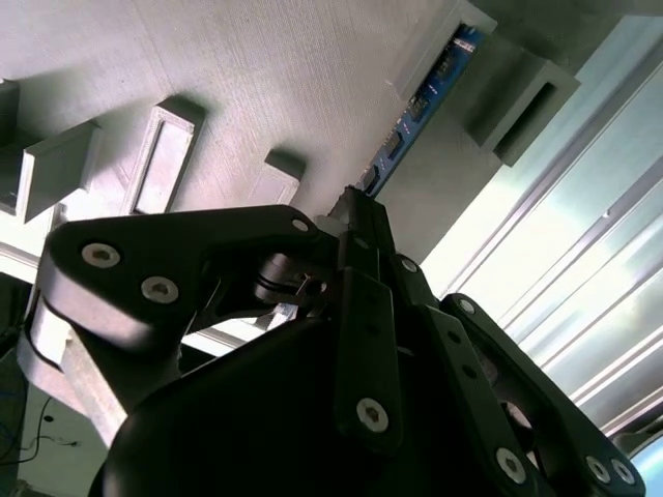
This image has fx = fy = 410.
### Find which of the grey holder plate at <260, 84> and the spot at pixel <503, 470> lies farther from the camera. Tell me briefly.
Probably the grey holder plate at <260, 84>.

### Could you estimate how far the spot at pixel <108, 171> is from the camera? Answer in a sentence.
It's about 0.186 m away.

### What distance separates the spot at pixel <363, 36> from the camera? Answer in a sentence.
I'd say 0.151 m.

